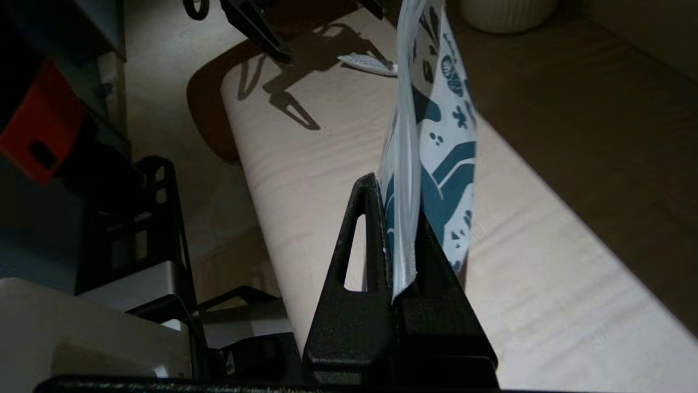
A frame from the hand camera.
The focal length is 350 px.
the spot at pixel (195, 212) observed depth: 1.38 m
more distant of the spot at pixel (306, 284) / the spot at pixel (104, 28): The spot at pixel (104, 28)
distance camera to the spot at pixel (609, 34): 0.32 m
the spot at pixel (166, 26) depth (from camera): 2.30 m
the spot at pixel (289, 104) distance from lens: 0.37 m
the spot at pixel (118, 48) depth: 2.13 m
